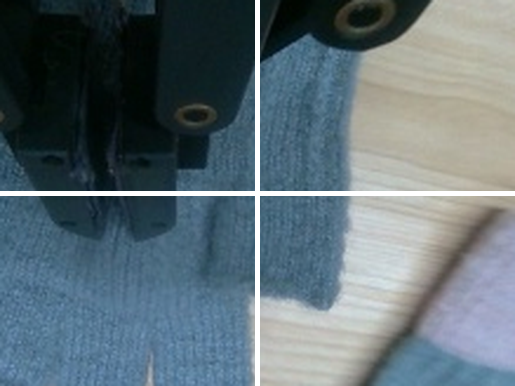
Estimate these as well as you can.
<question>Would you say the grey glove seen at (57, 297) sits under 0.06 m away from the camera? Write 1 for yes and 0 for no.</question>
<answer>0</answer>
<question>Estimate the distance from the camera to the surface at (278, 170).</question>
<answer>~0.113 m.</answer>
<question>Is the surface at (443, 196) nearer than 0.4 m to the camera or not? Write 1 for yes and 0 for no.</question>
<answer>1</answer>
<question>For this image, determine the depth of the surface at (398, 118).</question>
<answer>~0.161 m.</answer>
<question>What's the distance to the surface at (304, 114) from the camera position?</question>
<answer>~0.119 m.</answer>
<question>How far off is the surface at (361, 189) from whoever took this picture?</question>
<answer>~0.169 m.</answer>
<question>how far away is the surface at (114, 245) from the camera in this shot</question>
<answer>~0.105 m.</answer>
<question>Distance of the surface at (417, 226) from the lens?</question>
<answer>~0.180 m.</answer>
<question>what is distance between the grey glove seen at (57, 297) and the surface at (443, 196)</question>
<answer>~0.126 m.</answer>
